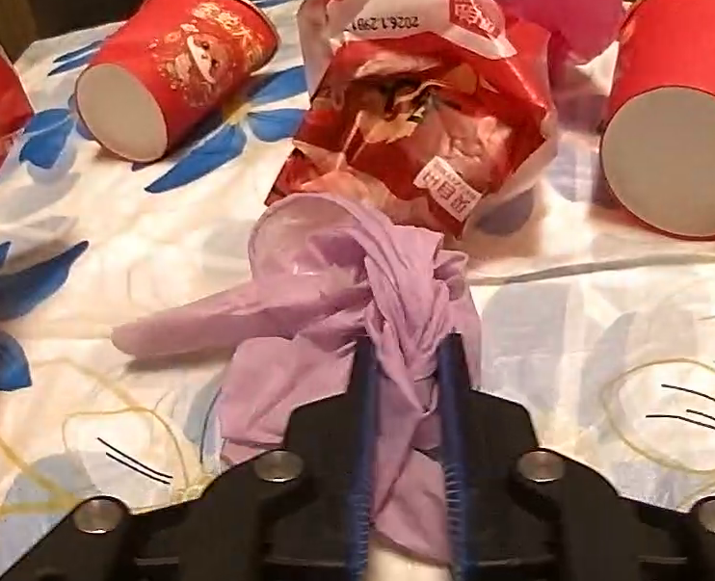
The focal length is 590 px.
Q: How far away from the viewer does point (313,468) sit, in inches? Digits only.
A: 3.4
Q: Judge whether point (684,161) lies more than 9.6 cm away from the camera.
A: Yep
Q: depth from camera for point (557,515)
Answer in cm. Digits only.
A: 7.3
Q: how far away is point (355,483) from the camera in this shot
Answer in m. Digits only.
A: 0.085
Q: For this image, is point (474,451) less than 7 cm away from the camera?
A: Nope
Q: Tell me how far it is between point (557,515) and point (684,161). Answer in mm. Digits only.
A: 113
